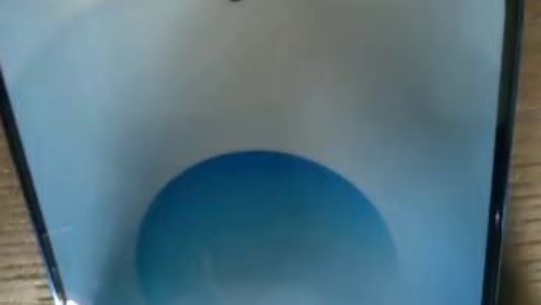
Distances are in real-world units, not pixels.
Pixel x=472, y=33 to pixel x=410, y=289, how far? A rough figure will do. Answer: 42mm
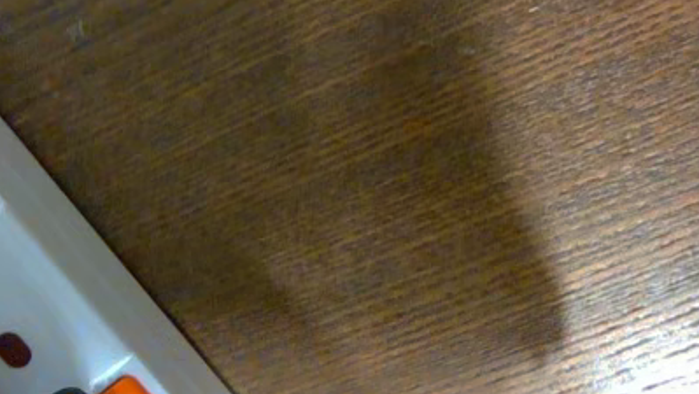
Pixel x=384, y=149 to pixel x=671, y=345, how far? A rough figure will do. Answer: 69mm
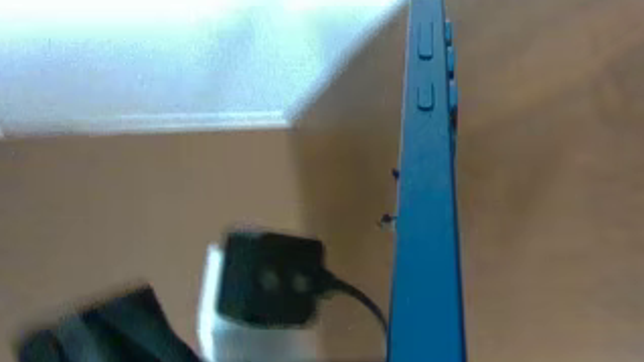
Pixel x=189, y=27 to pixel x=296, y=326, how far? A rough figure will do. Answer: 410mm
